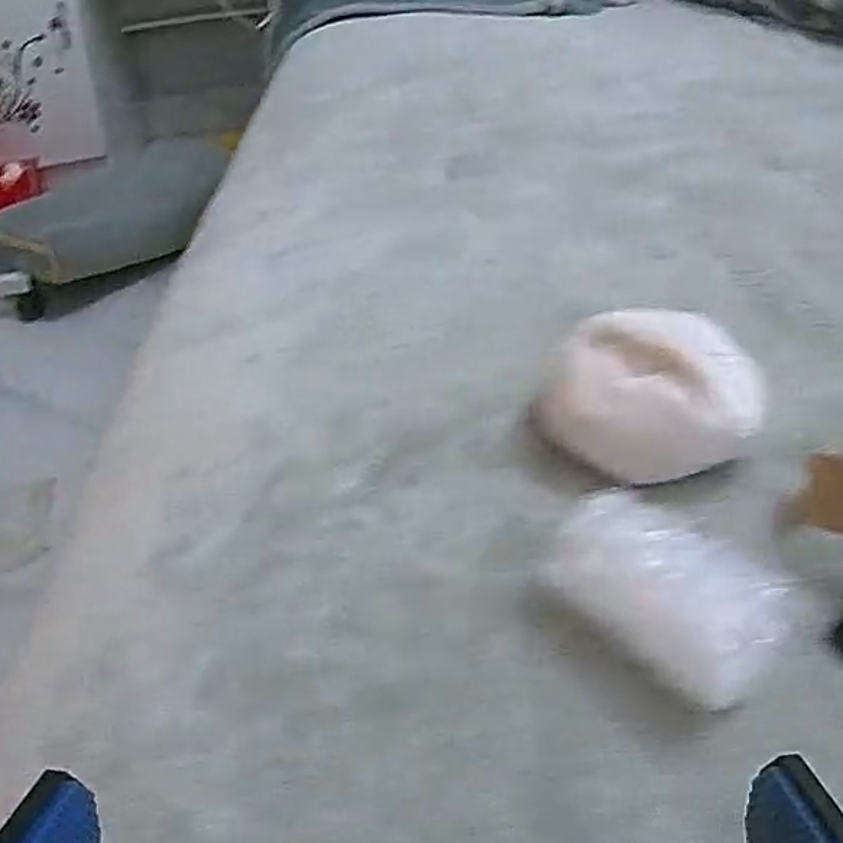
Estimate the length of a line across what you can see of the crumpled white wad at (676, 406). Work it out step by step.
Physical size ≈ 6.5 cm
Edges: (559, 351), (752, 443)
Size in pixels = √((752 − 559)² + (443 − 351)²) = 214 px
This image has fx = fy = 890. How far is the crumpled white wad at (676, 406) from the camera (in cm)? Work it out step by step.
Distance from the camera = focal length × physical size / size in pixels = 890 × 6.5 / 214 = 27.0 cm
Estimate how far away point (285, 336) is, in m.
0.348
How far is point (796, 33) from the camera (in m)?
0.769
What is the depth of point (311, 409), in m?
0.308
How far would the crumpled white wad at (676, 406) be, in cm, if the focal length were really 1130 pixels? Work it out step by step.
Distance from the camera = focal length × physical size / size in pixels = 1130 × 6.5 / 214 = 34.3 cm
